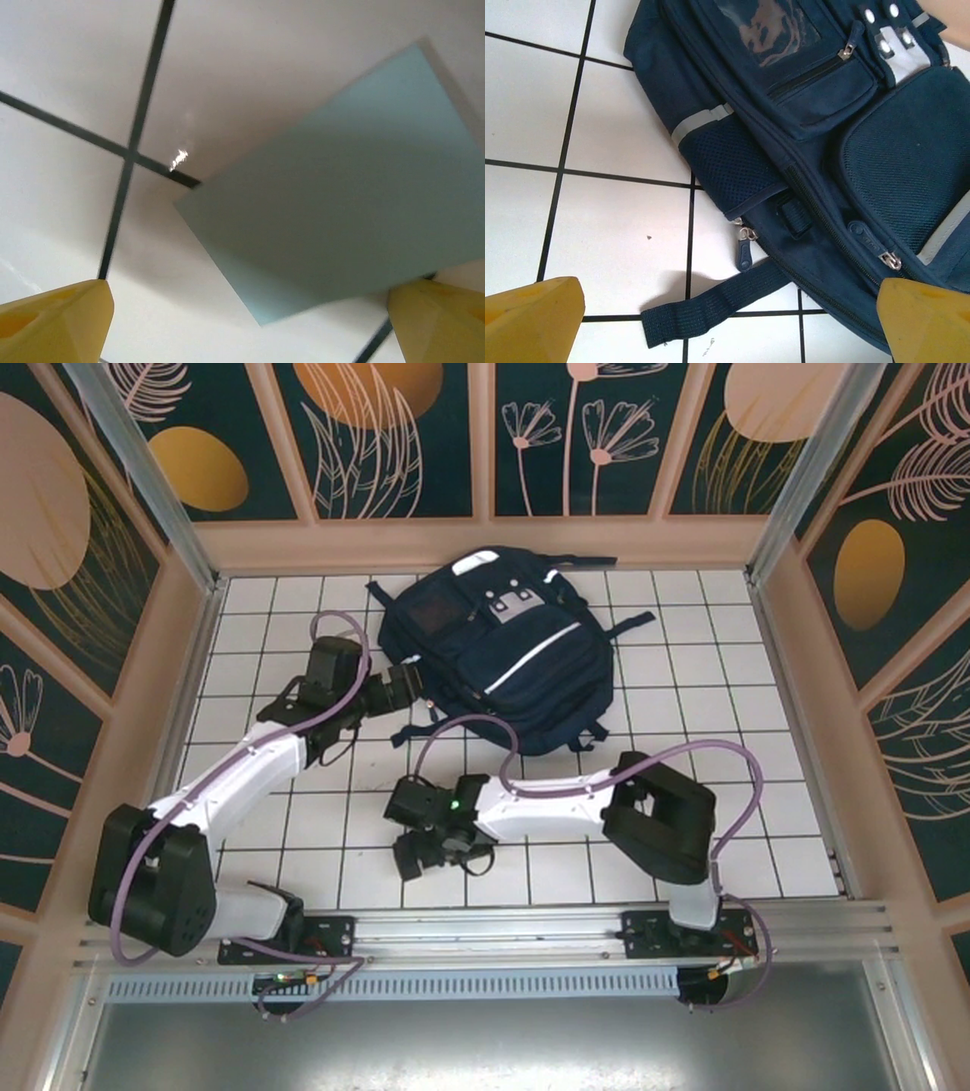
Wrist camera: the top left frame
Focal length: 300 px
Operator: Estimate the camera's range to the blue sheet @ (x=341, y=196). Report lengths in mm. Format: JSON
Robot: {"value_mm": 85}
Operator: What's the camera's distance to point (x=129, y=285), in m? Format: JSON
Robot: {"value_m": 0.117}
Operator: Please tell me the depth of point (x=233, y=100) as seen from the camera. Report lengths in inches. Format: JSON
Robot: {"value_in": 3.4}
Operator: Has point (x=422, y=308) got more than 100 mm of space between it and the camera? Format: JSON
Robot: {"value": false}
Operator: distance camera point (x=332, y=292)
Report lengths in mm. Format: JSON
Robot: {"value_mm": 95}
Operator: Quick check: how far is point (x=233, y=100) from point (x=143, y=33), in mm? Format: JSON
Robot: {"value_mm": 33}
